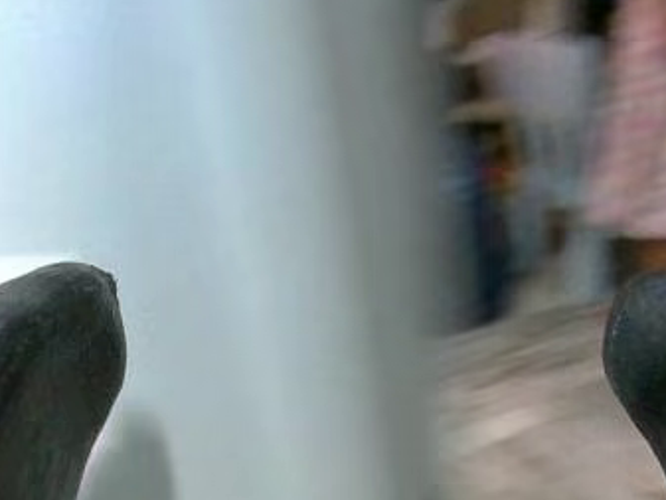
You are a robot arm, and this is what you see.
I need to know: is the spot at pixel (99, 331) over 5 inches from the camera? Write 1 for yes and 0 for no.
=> 0
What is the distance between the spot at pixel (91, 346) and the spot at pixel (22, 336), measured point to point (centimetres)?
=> 1.5 centimetres
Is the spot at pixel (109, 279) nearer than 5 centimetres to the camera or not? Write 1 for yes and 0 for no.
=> 0
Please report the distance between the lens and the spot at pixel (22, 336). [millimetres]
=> 73 millimetres
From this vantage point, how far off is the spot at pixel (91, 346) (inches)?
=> 3.4 inches
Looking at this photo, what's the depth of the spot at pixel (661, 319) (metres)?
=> 0.093 metres
